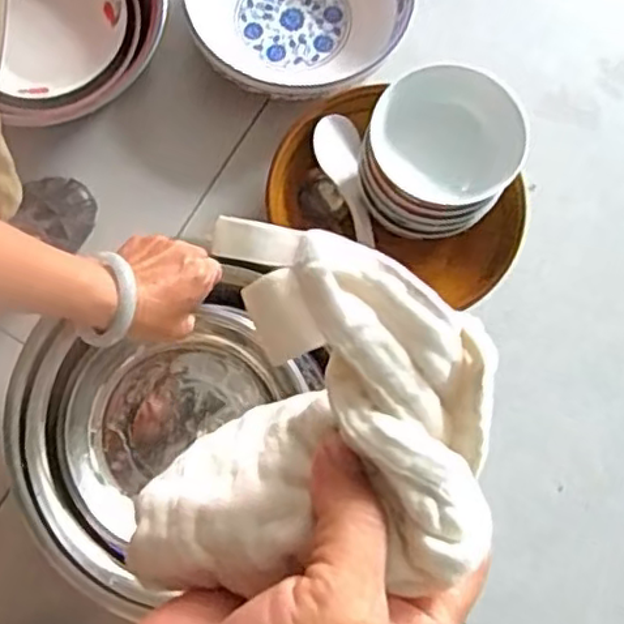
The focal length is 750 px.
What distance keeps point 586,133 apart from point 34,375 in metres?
0.633

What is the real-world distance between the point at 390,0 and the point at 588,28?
227mm

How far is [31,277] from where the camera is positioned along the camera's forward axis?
1.528 feet

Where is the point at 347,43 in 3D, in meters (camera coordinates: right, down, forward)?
(0.034, -0.294, 0.852)

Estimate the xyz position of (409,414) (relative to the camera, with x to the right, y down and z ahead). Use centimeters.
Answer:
(2.6, 2.9, 21.8)

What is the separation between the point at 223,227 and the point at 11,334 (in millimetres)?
570

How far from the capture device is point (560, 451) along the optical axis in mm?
776

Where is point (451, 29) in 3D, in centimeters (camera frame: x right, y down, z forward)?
(15.1, -32.0, 90.0)

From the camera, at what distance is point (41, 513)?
0.592 metres

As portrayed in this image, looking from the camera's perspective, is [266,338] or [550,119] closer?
[266,338]

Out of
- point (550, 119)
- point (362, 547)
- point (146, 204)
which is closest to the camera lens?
point (362, 547)

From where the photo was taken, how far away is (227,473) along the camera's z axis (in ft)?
0.832

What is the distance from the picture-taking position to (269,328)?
0.733 feet

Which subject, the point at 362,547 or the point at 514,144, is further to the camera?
the point at 514,144

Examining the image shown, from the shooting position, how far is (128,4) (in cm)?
81.0

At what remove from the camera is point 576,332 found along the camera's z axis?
0.808 metres

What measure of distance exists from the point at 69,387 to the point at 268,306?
17.32 inches

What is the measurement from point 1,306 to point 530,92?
64.9 cm

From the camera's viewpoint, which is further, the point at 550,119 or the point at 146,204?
the point at 550,119

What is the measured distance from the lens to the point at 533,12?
35.71 inches

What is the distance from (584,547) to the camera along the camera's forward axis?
0.755 m

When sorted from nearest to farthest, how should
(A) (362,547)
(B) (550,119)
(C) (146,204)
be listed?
1. (A) (362,547)
2. (C) (146,204)
3. (B) (550,119)

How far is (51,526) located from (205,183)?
38.2 centimetres
